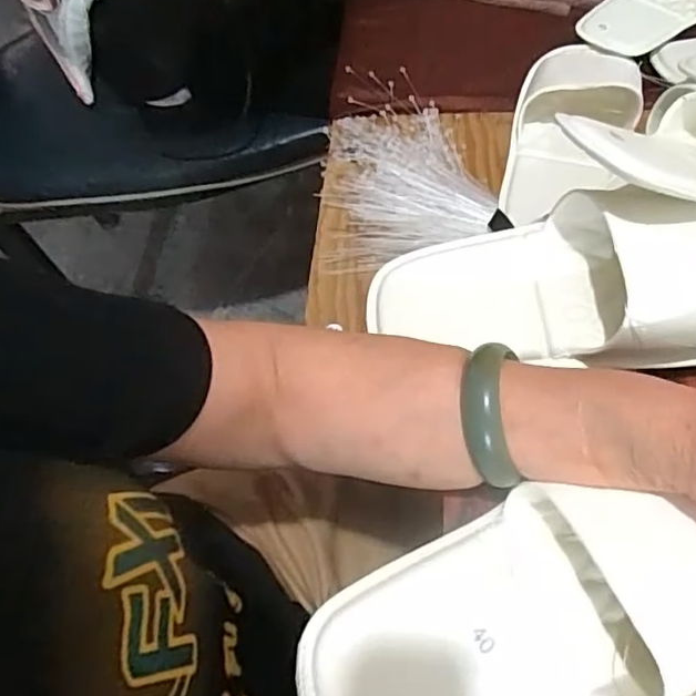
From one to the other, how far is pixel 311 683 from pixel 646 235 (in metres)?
0.25

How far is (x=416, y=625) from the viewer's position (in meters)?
0.29

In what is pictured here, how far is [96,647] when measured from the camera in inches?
9.69

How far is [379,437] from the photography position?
311 millimetres

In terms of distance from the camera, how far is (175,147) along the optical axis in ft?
2.61

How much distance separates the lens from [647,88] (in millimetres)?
505

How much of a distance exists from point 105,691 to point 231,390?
0.12 meters

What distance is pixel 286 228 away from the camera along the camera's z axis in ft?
4.44

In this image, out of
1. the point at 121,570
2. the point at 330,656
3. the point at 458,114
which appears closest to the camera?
the point at 121,570

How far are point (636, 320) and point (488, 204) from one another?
0.628 ft

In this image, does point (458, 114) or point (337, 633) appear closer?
point (337, 633)

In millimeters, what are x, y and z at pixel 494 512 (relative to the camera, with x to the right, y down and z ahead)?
(75, 77, 318)

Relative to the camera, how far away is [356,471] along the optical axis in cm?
33.4

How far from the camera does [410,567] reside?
0.31 m

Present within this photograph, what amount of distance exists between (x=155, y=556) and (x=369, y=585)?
9.1 cm

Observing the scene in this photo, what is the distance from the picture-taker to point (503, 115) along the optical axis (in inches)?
20.01

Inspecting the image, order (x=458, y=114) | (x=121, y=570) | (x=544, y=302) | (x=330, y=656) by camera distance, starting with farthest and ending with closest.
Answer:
(x=458, y=114) > (x=544, y=302) > (x=330, y=656) > (x=121, y=570)

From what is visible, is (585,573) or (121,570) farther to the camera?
(585,573)

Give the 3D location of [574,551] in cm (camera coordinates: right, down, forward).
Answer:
(10.8, 9.2, 30.1)

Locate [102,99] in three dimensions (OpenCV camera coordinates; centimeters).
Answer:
(-31.7, -33.5, 83.9)

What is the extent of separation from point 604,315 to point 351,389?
0.14 metres

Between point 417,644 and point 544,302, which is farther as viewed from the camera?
point 544,302

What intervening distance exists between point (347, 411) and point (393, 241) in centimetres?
17.2
